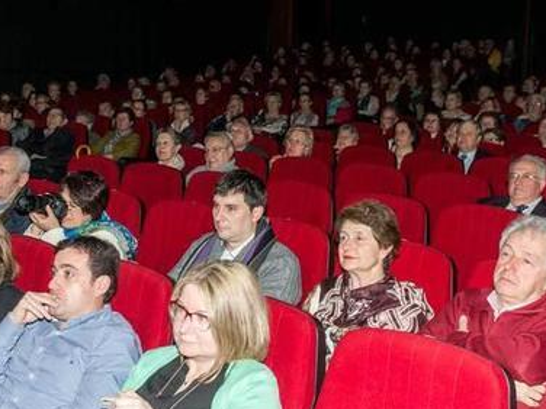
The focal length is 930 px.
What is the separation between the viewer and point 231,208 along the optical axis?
10.7 ft

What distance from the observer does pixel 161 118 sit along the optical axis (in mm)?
9868

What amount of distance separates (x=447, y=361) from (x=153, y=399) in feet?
2.29

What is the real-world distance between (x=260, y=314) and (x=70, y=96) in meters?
10.5

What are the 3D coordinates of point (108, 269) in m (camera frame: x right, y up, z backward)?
(-0.45, -0.18, -2.55)

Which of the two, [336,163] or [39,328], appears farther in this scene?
[336,163]

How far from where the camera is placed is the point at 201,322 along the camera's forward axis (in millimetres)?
2116

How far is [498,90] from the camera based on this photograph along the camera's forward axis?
15.5 m

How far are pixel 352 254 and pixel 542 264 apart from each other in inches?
22.3

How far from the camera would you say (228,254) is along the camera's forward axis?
3.32m

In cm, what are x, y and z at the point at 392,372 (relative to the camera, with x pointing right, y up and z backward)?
(26, -37, -209)

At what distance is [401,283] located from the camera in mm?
2861

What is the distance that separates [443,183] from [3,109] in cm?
487

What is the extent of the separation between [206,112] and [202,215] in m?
6.67

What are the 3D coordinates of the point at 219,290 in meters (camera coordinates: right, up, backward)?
(-0.12, -0.20, -2.11)

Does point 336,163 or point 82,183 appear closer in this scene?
point 82,183

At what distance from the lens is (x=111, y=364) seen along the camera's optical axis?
2.44 meters

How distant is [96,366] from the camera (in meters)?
2.43

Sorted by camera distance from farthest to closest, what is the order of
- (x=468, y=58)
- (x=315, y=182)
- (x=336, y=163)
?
(x=468, y=58)
(x=336, y=163)
(x=315, y=182)

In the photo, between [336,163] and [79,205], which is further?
[336,163]

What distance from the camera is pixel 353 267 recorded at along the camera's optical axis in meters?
2.87

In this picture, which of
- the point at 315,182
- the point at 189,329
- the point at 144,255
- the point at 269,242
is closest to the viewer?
the point at 189,329

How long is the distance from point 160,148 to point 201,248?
246 centimetres
